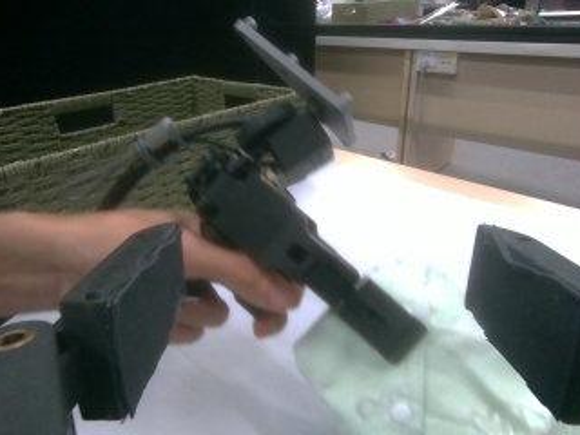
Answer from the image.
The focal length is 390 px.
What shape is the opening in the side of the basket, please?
The opening is roughly rectangular.
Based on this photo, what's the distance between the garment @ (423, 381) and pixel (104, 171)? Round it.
0.32 m.
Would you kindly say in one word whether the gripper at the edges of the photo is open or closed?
Open
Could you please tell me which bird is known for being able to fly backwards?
The hummingbird
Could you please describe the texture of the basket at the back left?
The basket has a woven, braided texture.
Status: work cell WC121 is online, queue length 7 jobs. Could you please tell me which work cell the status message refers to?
The status message refers to work cell WC121.
